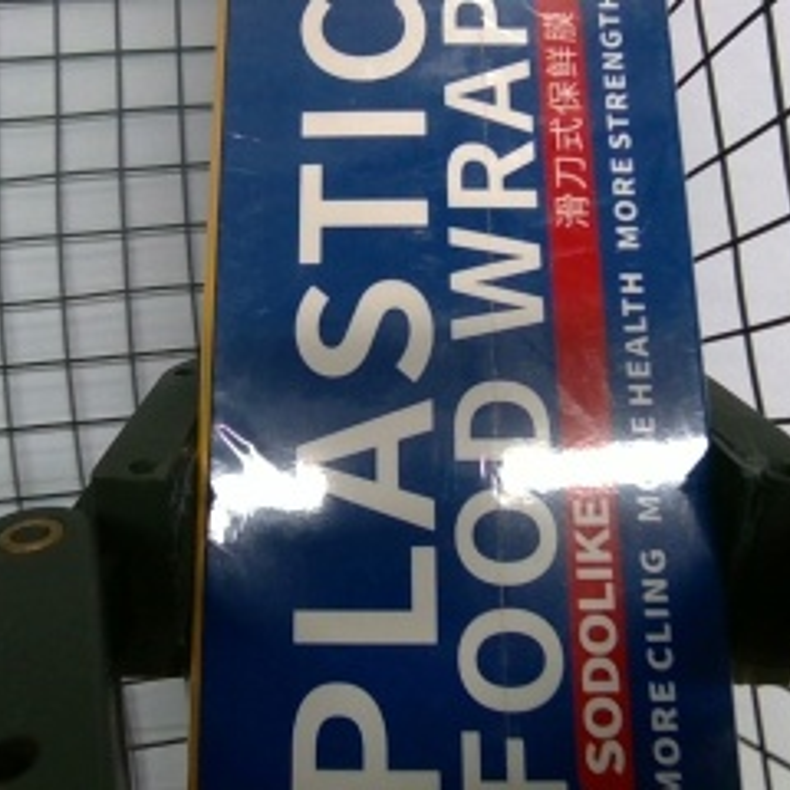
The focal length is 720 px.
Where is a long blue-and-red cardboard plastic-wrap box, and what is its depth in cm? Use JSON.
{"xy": [455, 396], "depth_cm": 7.0}
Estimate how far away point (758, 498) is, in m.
0.06
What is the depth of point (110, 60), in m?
0.16
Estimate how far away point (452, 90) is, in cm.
7.5
